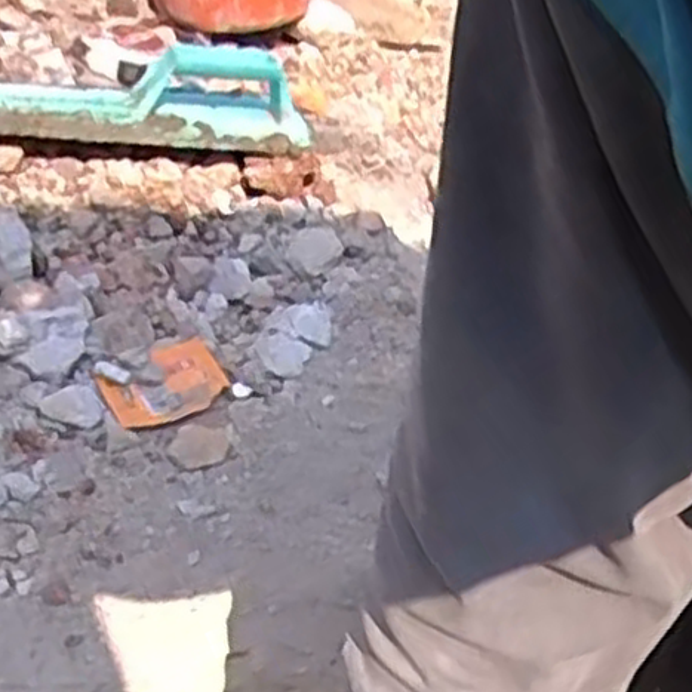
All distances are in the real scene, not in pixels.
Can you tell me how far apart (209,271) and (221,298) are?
29mm

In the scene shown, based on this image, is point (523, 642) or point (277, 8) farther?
point (277, 8)

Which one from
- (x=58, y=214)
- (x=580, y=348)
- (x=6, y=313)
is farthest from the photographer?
(x=58, y=214)

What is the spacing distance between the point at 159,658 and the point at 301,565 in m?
0.096

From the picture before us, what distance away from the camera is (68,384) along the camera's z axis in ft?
2.158

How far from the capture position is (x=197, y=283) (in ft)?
2.499

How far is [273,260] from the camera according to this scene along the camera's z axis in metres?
0.780

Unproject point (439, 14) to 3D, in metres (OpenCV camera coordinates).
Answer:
(0.112, -0.393, 1.251)

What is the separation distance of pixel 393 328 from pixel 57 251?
25.1 cm

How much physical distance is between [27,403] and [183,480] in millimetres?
108

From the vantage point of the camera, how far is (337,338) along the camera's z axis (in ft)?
2.426

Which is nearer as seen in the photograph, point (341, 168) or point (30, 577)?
point (30, 577)

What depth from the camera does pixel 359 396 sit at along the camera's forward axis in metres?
0.707

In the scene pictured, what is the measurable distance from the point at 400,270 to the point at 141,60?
29.5 centimetres

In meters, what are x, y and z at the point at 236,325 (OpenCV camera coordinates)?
(-0.078, -0.014, 0.735)

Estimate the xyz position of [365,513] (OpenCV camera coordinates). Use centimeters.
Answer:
(1.2, 10.4, 62.5)

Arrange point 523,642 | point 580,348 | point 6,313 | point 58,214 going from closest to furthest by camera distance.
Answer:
point 580,348 < point 523,642 < point 6,313 < point 58,214

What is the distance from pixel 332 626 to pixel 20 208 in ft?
1.310

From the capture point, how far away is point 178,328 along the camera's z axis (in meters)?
0.733

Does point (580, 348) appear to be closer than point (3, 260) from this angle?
Yes

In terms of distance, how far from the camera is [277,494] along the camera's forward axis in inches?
24.71

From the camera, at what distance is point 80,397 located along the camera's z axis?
65.3 centimetres

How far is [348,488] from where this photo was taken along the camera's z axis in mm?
640
